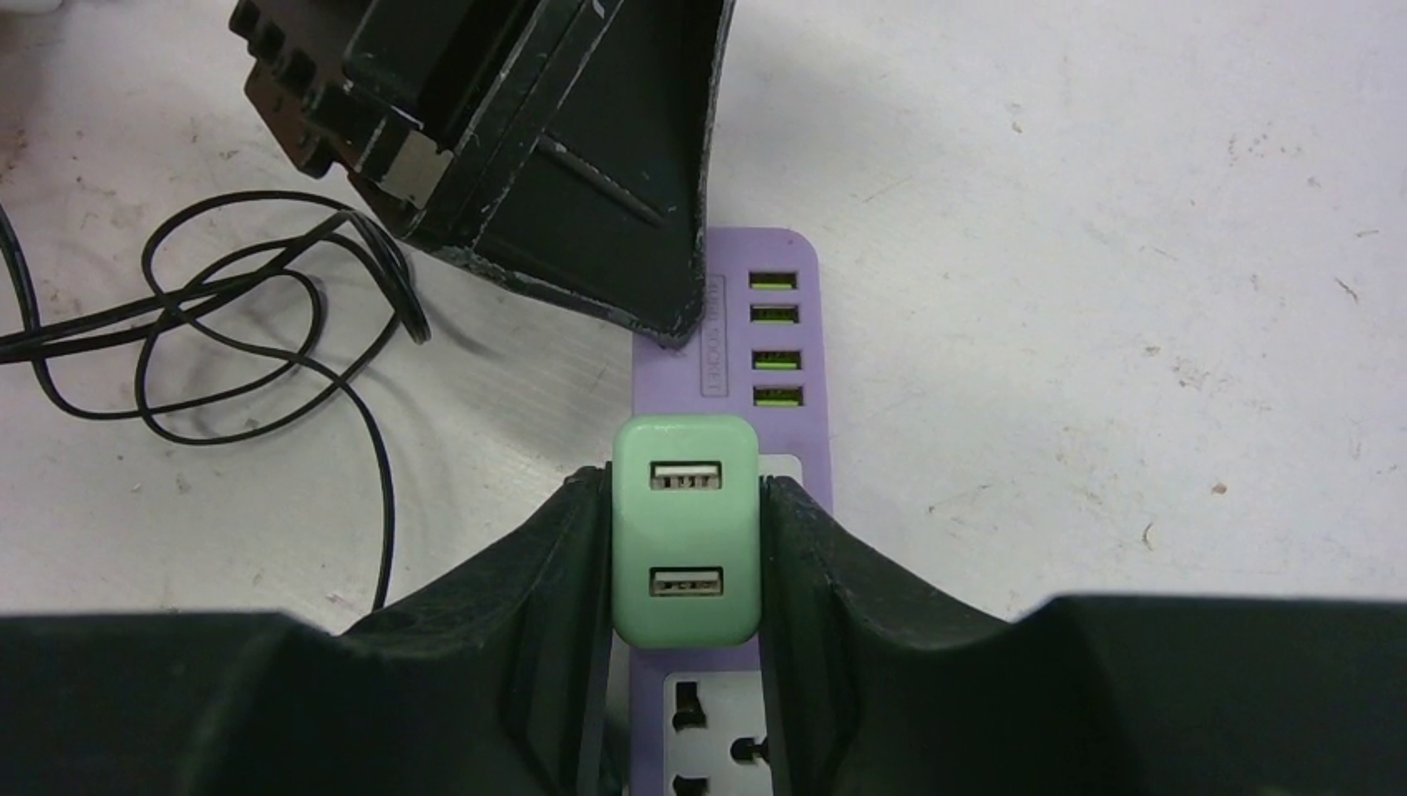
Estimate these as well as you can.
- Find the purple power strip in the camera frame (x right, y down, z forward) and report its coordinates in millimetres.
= (1, -5, 179)
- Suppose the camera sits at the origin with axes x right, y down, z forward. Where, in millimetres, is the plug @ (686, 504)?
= (-2, 18, 122)
